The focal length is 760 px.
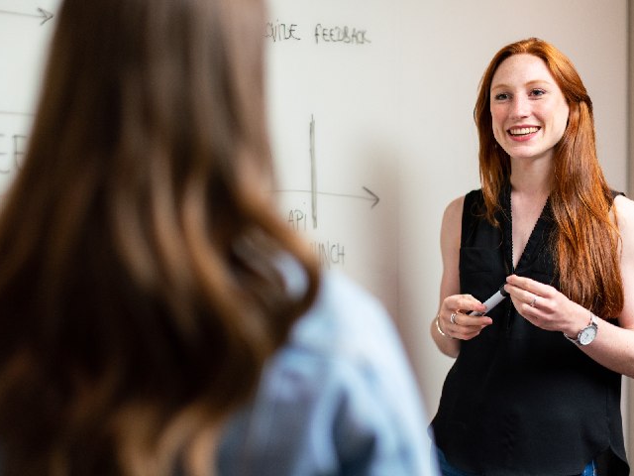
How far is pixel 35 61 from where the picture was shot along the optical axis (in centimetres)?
127

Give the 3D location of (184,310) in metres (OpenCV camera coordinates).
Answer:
(-0.10, 0.05, 0.55)

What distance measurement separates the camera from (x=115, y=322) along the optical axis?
555 mm

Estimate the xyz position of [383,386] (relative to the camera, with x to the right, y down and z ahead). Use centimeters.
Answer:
(5, 11, 58)

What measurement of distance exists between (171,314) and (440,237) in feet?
4.98

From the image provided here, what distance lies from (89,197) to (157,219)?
0.05 meters

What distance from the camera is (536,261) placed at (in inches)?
66.3

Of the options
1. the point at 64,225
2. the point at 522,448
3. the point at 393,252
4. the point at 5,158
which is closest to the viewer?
the point at 64,225

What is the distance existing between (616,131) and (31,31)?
2021 millimetres

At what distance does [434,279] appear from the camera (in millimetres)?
2083

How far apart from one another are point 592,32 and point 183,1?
224 centimetres

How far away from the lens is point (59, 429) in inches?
22.7

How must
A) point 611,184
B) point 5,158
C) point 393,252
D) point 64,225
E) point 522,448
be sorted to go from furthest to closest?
point 611,184
point 393,252
point 522,448
point 5,158
point 64,225

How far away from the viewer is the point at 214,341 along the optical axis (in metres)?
0.56

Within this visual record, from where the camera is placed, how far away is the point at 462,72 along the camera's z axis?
2096 mm

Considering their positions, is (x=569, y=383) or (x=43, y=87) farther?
(x=569, y=383)

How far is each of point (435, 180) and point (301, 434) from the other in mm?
1566

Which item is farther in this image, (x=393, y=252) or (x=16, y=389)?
(x=393, y=252)

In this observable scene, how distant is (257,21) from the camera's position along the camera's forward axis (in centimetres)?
59

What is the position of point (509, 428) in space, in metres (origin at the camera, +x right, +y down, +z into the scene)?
(0.42, 0.41, 1.66)

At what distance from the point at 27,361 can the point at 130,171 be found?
166 mm

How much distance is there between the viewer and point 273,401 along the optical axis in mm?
572

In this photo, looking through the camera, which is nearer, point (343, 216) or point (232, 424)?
point (232, 424)
